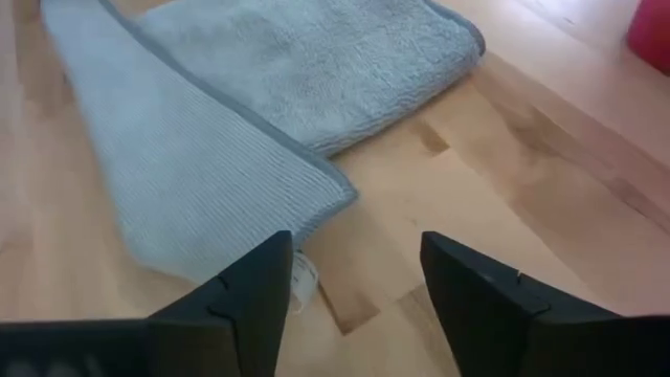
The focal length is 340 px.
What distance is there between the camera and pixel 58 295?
0.173 meters

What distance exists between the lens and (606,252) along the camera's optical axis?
0.417ft

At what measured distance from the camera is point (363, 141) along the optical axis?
0.175 metres

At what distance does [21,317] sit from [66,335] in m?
0.197

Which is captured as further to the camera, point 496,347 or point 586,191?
point 586,191

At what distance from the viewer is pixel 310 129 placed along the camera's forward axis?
17.7cm

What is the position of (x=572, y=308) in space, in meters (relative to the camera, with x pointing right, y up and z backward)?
(0.043, -0.022, -0.061)

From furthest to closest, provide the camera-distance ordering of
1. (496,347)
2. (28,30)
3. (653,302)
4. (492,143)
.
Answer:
1. (28,30)
2. (492,143)
3. (653,302)
4. (496,347)

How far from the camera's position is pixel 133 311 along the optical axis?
0.160m

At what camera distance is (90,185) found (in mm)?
203

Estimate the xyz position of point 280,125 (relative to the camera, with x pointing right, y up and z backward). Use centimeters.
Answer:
(-2.8, 3.4, -18.6)

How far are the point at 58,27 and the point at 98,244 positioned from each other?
0.202 metres

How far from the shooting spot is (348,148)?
0.574 feet

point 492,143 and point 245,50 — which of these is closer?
point 492,143

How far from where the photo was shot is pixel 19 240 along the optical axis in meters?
0.196

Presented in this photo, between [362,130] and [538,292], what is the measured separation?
0.385 feet

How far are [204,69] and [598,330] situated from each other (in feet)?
0.777

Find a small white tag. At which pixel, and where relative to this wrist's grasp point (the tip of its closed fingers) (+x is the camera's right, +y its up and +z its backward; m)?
(302, 281), offset (-0.023, -0.021, -0.035)
